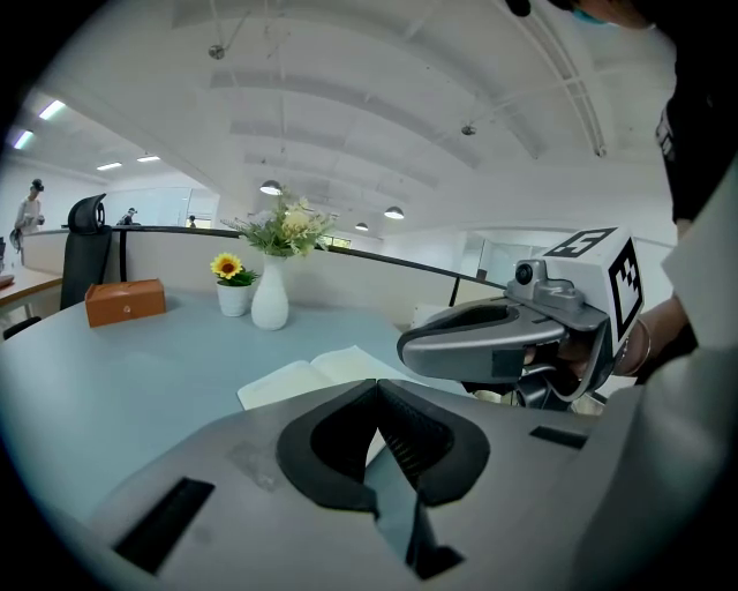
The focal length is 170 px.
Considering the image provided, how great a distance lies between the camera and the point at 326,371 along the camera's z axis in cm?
33.0

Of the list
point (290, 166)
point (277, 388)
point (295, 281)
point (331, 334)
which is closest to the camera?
point (277, 388)

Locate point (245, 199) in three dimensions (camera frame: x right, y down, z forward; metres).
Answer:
(-3.362, -2.539, 3.672)

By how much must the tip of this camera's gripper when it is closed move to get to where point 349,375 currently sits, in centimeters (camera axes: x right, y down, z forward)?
(-5.3, 11.0, 22.2)

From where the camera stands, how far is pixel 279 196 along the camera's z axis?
0.365 meters

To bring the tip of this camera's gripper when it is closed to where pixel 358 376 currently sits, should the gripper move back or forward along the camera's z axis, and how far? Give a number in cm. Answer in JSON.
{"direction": "forward", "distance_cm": 22.3}

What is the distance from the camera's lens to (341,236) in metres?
5.151

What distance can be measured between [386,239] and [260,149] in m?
4.295

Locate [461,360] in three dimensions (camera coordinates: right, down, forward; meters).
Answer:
(0.054, 0.039, 0.094)

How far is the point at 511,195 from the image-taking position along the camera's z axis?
102.78 inches

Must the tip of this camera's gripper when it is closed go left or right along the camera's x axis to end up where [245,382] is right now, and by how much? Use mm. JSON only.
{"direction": "left", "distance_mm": 221}

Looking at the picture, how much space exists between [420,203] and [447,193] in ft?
2.903

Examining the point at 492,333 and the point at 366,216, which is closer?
the point at 492,333

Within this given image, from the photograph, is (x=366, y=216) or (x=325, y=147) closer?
(x=325, y=147)

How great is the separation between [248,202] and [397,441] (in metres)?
5.533

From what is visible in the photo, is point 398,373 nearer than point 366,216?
Yes

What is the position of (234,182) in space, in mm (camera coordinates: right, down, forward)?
(-3522, -2874, 3320)

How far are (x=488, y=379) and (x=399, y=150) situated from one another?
4.417 meters

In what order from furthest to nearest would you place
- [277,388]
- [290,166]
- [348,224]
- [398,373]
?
[348,224]
[290,166]
[398,373]
[277,388]

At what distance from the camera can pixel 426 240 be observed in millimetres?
4710

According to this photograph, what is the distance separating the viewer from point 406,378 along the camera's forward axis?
1.172 ft

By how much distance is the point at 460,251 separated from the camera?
4.074 m

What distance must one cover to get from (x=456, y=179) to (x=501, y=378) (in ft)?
16.601

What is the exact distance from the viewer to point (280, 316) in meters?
0.437

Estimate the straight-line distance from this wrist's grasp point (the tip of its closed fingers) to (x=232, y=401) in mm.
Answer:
253

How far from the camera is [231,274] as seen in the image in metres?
0.401

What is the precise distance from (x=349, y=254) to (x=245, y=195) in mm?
5011
